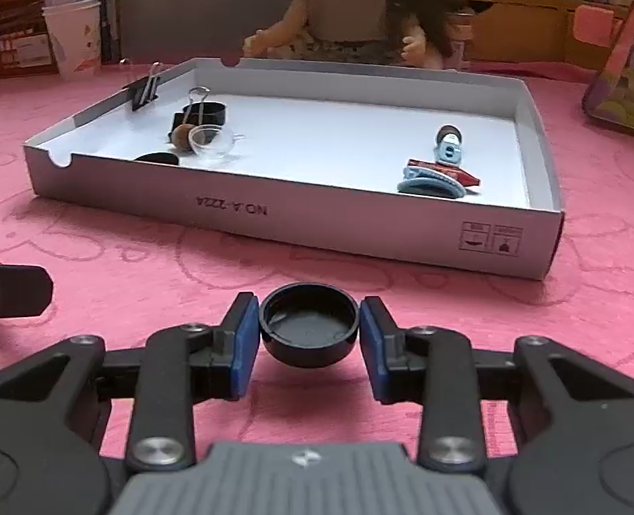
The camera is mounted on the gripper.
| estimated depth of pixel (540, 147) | 27.3 centimeters |
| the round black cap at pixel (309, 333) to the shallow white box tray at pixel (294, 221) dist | 8.3 centimeters |
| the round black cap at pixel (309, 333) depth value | 16.3 centimeters |
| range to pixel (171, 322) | 20.0 centimeters |
